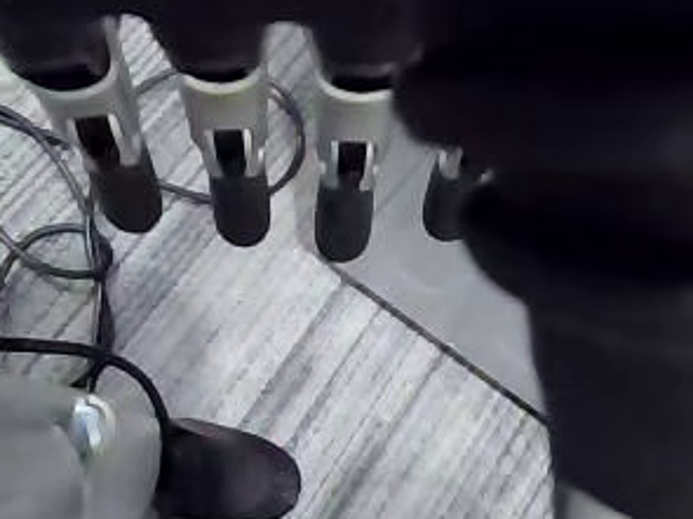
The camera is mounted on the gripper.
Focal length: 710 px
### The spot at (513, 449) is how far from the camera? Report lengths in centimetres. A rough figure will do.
Somewhere near 57 centimetres.

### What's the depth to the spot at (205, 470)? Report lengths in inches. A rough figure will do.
Around 18 inches.

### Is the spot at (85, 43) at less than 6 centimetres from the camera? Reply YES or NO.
NO

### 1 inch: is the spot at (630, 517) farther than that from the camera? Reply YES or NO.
YES

